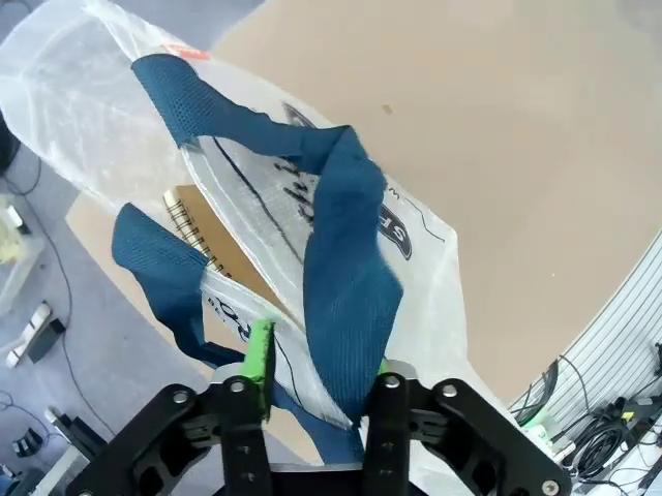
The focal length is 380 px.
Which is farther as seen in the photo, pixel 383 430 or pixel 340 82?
pixel 340 82

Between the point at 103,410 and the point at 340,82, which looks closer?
the point at 340,82

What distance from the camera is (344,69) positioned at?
0.38m

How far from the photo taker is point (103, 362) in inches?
53.05

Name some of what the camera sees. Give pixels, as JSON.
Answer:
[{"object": "flat brown packet", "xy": [222, 249]}, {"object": "navy strap", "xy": [345, 280]}]

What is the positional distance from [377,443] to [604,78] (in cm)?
56.3

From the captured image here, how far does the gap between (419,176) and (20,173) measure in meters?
1.66

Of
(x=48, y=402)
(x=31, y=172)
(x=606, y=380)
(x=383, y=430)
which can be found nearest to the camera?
(x=383, y=430)

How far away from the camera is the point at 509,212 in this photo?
41.4cm

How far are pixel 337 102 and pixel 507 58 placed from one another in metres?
0.22

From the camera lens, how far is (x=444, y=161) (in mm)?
401

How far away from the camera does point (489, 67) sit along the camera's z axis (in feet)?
1.25

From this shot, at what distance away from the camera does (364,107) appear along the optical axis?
38.8 centimetres

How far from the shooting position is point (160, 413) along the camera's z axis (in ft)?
0.30

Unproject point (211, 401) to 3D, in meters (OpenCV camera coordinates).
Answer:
(-0.035, 0.045, 0.102)

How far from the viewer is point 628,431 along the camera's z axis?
64.0cm

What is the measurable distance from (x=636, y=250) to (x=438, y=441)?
0.54m

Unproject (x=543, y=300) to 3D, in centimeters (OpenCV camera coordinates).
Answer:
(28.1, 6.3, 43.7)
